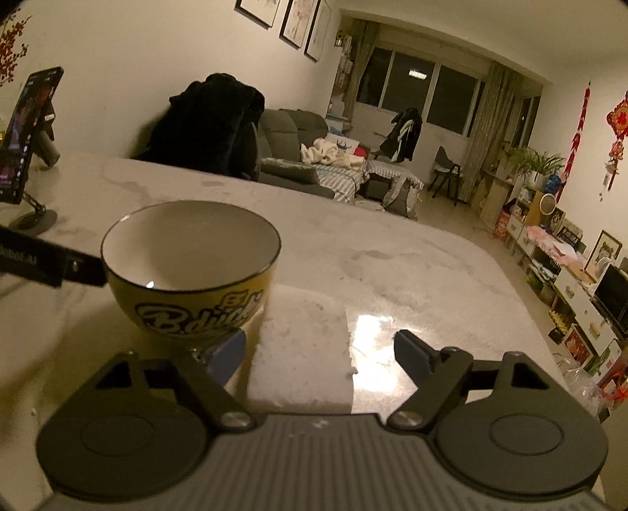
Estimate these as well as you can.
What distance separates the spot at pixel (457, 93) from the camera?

3.85 m

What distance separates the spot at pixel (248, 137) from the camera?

1.07 m

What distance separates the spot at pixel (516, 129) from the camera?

3.60 m

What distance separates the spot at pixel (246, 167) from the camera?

1.07 m

